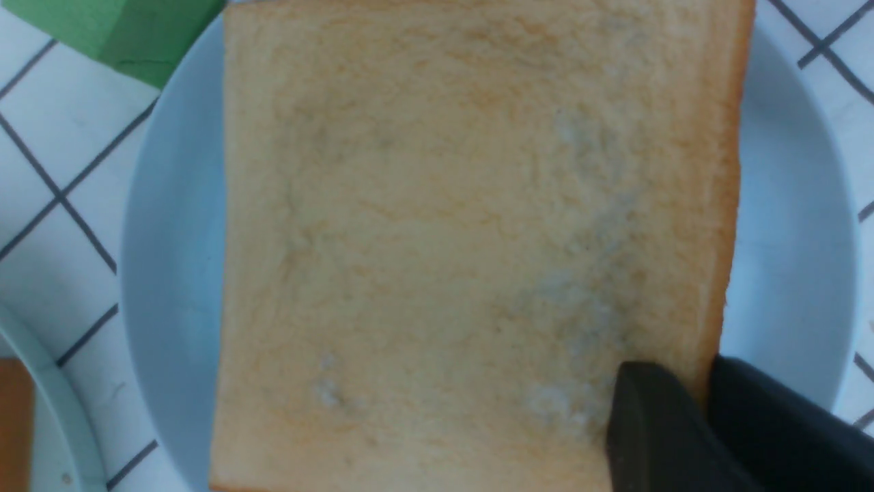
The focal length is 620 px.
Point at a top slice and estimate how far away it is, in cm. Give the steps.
Position in the image: (444, 238)
Edges: (226, 246), (732, 246)
Size in the image = 732 - 226 = 506 px
Physical size ≈ 9.5 cm
Depth = focal length · physical size / size in the image = 620 · 9.5 / 506 = 11.6 cm
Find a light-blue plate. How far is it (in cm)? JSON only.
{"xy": [786, 205], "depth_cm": 16.4}
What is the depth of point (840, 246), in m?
0.15
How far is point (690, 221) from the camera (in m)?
0.11
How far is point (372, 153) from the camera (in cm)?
11.5
